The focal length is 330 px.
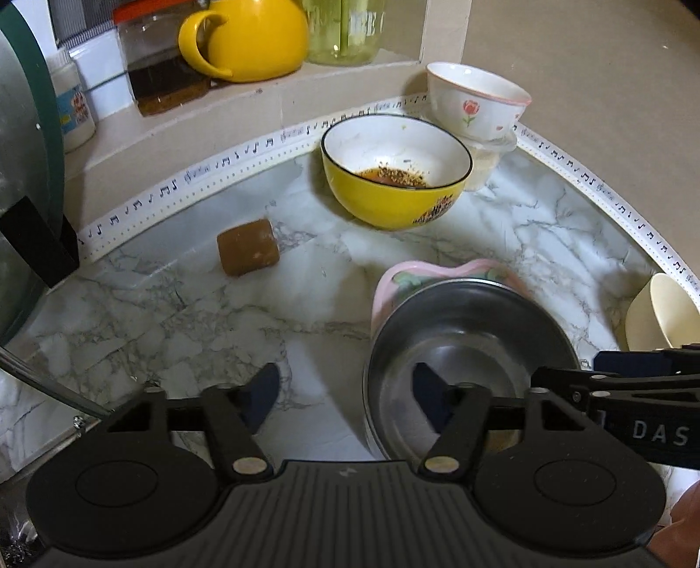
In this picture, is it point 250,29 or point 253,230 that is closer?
point 250,29

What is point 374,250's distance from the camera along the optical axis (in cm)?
28.2

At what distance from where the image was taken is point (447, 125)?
11.08 inches

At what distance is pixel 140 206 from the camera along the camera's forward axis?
0.718 feet

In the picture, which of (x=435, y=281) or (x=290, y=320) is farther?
(x=290, y=320)

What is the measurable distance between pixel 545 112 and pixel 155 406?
41.8 centimetres

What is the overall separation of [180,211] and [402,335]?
20.0 cm

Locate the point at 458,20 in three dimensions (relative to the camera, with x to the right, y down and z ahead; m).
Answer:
(0.132, -0.317, 0.270)

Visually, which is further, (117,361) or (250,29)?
(117,361)

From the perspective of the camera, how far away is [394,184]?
1.009 feet

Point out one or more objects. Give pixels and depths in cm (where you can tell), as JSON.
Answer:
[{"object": "glass lid", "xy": [22, 174]}, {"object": "yellow bowl", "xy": [396, 174], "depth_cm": 31.7}, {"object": "steel bowl", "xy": [468, 344], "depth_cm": 18.3}, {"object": "cream bowl", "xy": [660, 310]}, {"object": "yellow mug", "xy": [249, 34], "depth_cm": 18.7}, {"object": "jar", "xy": [161, 65], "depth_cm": 17.3}]

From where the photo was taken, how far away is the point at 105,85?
18.8 centimetres

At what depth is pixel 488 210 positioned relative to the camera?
0.325 m

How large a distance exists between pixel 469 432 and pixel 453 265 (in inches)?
8.75

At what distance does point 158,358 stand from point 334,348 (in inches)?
5.30

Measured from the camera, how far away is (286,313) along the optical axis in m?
0.243

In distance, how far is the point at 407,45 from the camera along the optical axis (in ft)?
0.958

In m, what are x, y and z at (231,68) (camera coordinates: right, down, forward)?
(-0.093, -0.180, 0.208)
